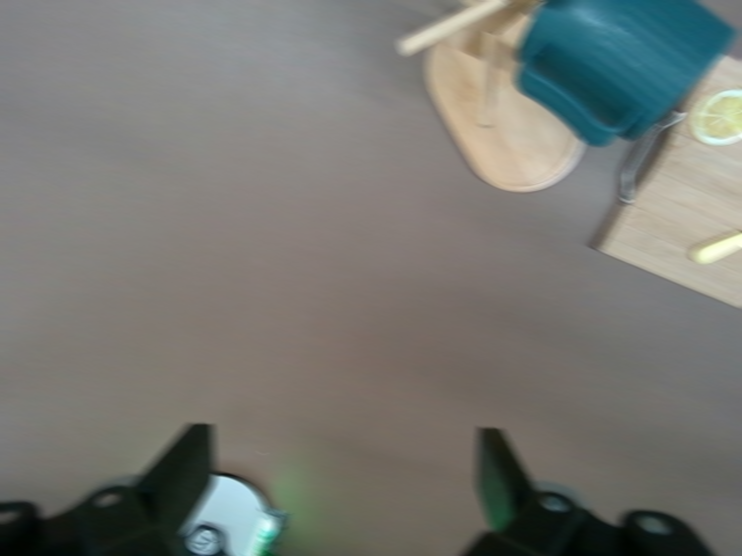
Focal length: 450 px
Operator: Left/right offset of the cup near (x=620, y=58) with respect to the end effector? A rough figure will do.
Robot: right: 153 mm
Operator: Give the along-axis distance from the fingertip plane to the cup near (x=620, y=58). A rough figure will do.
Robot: about 111 mm
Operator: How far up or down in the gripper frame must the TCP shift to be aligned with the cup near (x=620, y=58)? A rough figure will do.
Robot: up: 184 mm
